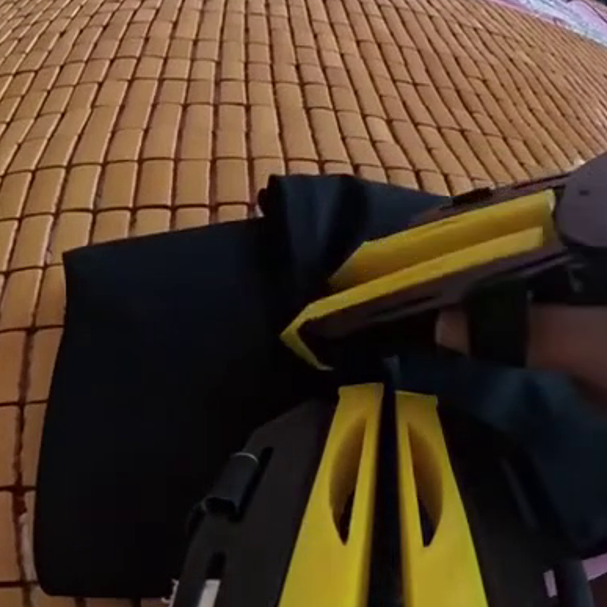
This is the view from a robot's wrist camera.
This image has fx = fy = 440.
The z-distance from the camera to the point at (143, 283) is 19.7 cm.
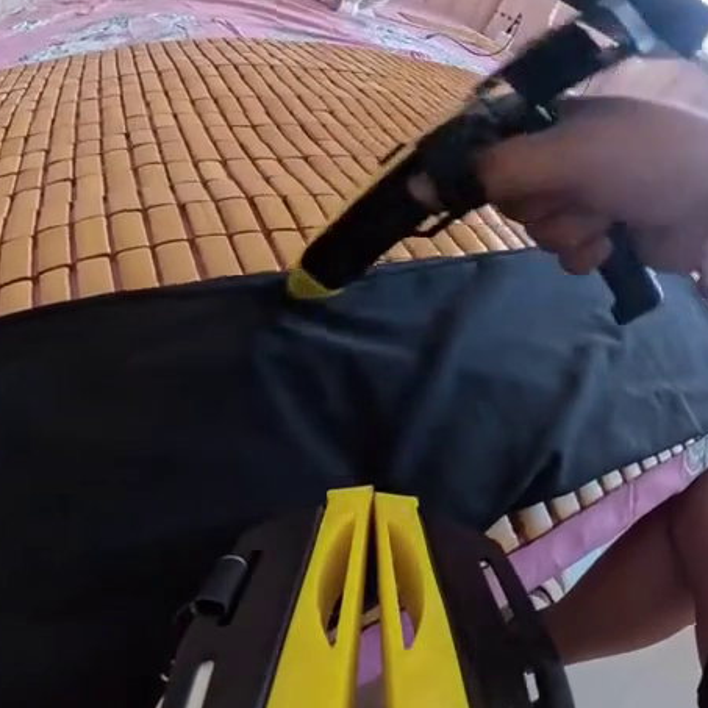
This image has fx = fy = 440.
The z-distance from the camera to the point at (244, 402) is 19.3 cm.
